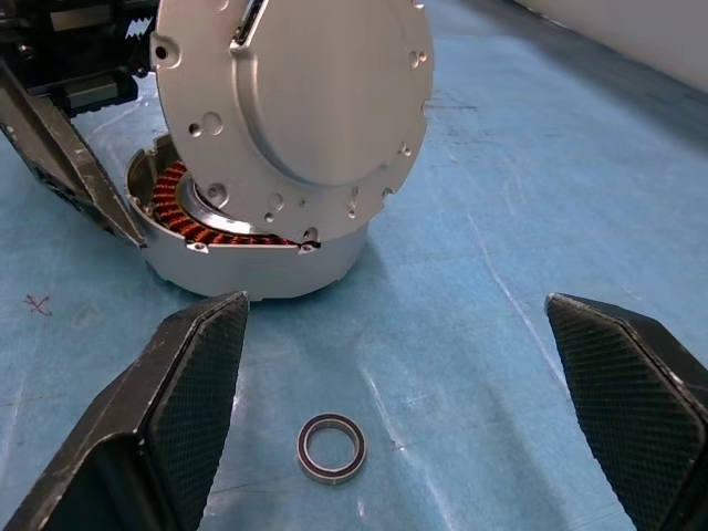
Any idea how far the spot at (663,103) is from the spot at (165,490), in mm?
Close to 532 mm.

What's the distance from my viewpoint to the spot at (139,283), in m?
Looks like 0.171 m.

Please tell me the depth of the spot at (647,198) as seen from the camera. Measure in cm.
Its depth is about 28.0 cm.

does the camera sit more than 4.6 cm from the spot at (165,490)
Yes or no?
Yes.

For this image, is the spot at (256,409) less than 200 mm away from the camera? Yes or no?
Yes.

